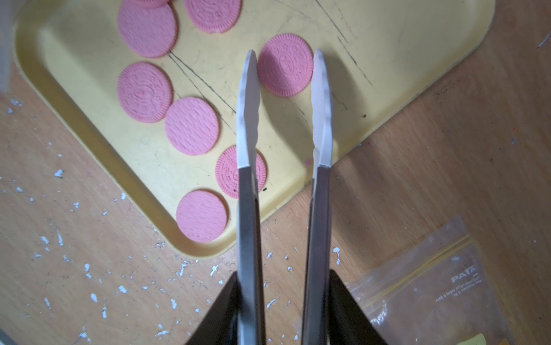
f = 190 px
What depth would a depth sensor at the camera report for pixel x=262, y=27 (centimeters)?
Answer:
14.9 centimetres
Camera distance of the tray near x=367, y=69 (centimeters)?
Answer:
15.4 centimetres
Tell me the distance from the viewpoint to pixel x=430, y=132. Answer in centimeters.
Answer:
16.3 centimetres
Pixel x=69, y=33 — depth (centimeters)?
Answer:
14.8 centimetres
